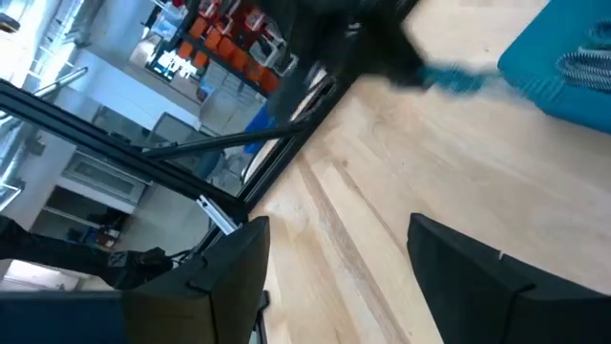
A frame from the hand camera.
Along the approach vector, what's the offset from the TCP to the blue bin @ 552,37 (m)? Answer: 0.188 m
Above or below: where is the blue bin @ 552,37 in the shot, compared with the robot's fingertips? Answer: above
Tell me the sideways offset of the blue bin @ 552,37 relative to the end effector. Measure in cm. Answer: 19.6 cm to the right
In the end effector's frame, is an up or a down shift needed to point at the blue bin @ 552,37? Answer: up
